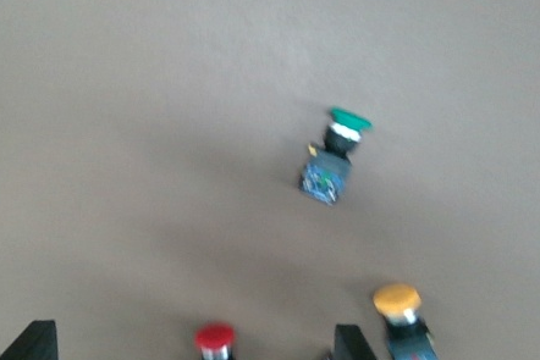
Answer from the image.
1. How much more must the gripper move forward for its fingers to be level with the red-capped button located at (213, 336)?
10.4 in.
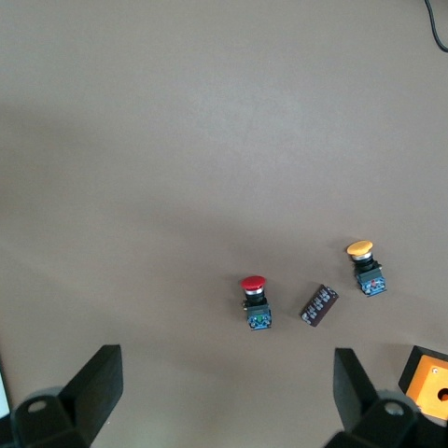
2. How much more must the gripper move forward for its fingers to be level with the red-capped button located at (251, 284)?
14.8 in.
